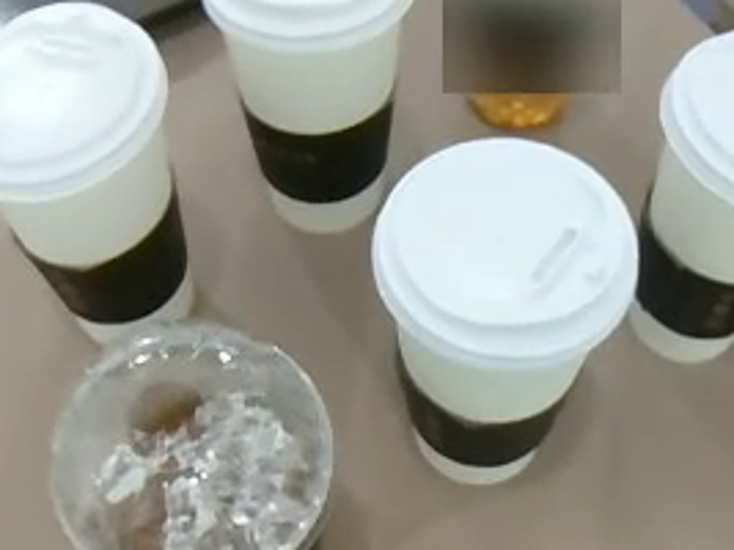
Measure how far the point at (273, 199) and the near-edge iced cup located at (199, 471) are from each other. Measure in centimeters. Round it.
approx. 23 cm
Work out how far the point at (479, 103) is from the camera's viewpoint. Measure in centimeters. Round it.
approx. 56 cm
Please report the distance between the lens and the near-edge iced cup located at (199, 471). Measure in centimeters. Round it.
approx. 31 cm
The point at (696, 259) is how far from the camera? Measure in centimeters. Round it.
approx. 40 cm
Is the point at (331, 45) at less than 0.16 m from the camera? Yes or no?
no
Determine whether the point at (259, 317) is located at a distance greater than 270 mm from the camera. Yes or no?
yes
